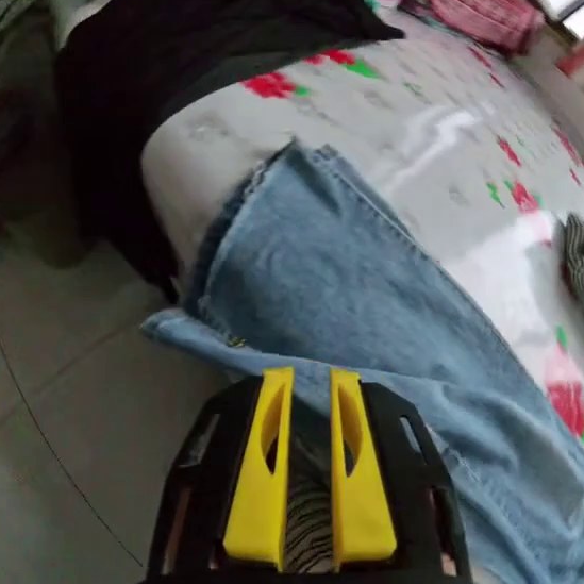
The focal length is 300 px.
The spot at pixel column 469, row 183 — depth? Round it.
0.36 meters
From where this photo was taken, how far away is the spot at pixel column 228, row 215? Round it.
0.22 meters
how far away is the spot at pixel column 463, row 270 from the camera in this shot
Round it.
0.29 meters
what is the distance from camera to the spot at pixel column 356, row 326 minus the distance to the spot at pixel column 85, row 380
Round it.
-0.56 meters
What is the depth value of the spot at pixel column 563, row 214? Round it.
0.51 meters
